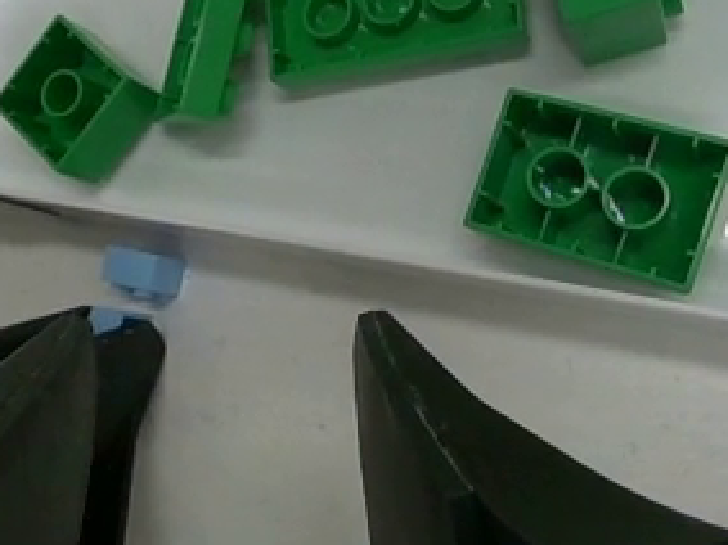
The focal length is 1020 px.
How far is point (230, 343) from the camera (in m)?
0.266
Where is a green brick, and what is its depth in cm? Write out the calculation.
Position in the image: (610, 191)
Opposite edges: (491, 152), (717, 220)
Span in pixels = sqrt((717 - 491)**2 + (220 - 152)**2) = 236 px
True span ~ 4.8 cm
Distance from the camera = focal length * true span / span in pixels = 1020 * 4.8 / 236 = 20.7 cm
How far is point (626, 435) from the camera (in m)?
0.221
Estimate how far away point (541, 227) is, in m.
0.215
